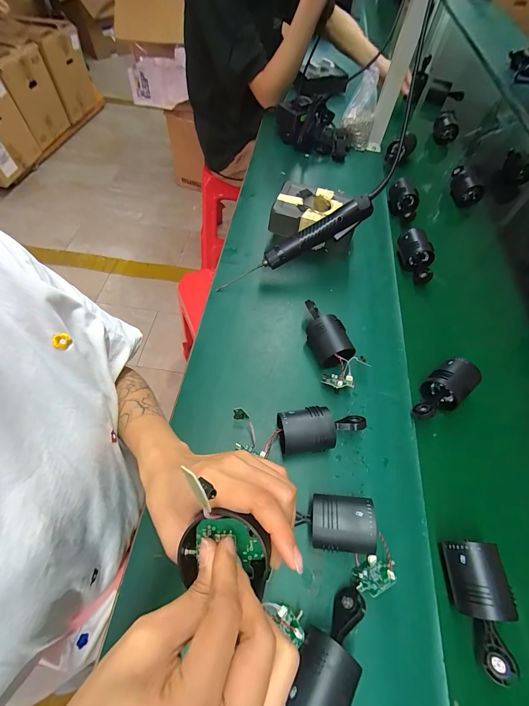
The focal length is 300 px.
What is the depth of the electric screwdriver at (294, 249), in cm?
51.3
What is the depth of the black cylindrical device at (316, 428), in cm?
39.2
